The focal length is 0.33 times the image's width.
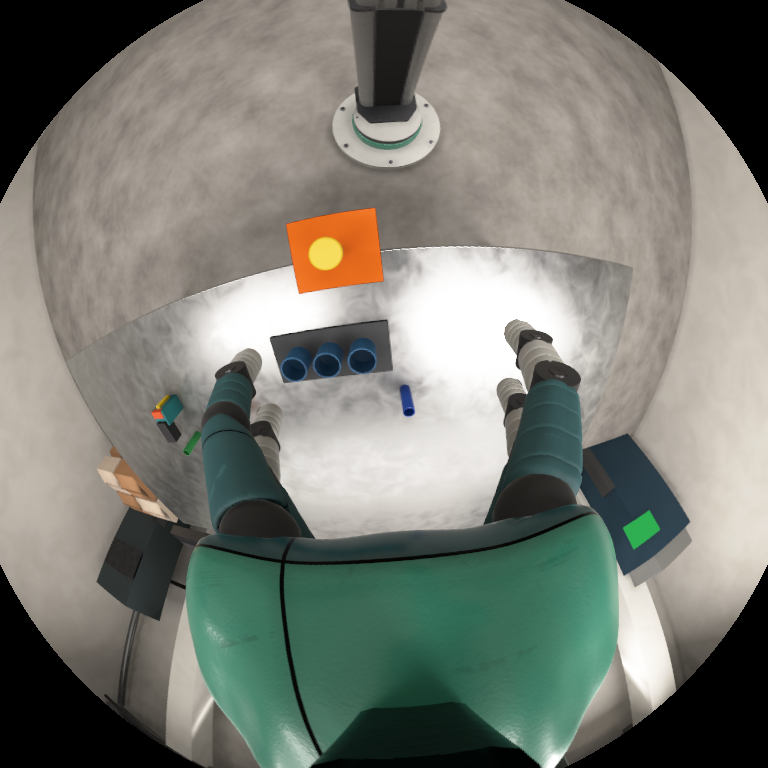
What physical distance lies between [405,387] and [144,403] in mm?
742

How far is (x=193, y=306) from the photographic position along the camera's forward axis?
0.39m

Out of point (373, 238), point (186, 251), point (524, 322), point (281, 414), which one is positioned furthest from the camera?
point (186, 251)

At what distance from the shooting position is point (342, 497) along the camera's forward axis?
0.72 metres

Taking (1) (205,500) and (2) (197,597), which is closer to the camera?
(2) (197,597)

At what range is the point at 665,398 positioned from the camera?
1514mm

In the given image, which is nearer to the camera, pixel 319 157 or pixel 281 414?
pixel 281 414

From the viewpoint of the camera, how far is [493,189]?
906 mm

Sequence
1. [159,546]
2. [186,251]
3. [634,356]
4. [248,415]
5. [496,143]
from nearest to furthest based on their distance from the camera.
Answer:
1. [248,415]
2. [496,143]
3. [186,251]
4. [634,356]
5. [159,546]

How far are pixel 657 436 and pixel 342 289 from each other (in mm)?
3417

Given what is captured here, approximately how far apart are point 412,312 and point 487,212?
3.281 feet

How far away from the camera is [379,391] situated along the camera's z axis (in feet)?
1.69

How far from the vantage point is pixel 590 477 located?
71.29 inches

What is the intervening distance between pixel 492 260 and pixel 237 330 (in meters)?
0.48

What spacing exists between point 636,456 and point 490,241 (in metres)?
2.68

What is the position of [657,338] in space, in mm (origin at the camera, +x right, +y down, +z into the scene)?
(2476, -412, 1327)

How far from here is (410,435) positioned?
1.921 ft

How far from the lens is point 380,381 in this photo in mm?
504

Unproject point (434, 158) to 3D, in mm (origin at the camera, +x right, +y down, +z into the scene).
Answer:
(232, -1034, 834)

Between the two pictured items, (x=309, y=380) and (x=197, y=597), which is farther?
(x=309, y=380)

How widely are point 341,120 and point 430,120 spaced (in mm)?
395

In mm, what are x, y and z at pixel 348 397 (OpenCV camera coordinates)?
(-73, 28, 521)

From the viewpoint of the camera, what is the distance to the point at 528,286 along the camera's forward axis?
1.323 ft
